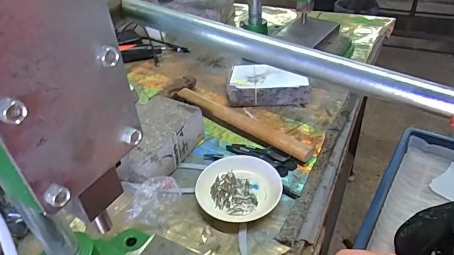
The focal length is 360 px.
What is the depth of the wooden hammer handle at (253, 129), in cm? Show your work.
Opposite edges: (177, 93), (312, 156)
Actual size ≈ 26.3 cm
Size in pixels = √((312 − 177)² + (156 − 93)²) = 149 px
Distance from the camera = focal length × actual size ÷ size in pixels = 360 × 26.3 ÷ 149 = 63.5 cm
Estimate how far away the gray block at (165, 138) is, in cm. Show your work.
Opposite edges: (162, 95), (134, 183)
Actual size ≈ 14.7 cm
Size in pixels = √((162 − 134)² + (183 − 95)²) = 92 px
Distance from the camera = focal length × actual size ÷ size in pixels = 360 × 14.7 ÷ 92 = 57.5 cm
